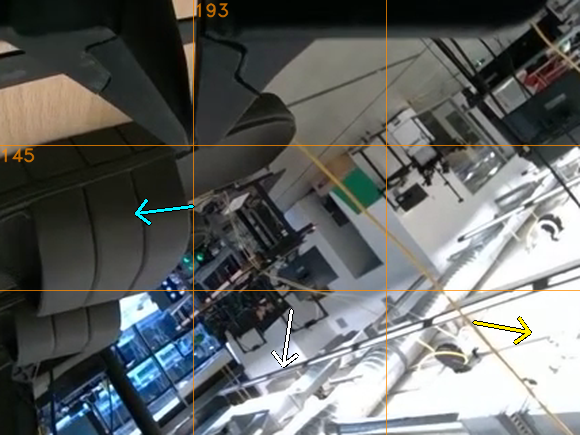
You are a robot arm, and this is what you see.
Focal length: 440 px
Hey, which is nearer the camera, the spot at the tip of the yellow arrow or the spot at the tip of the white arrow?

Going with the spot at the tip of the yellow arrow.

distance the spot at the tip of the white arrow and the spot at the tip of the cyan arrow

508.0 cm or so.

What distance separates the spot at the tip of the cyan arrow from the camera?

About 17.9 cm.

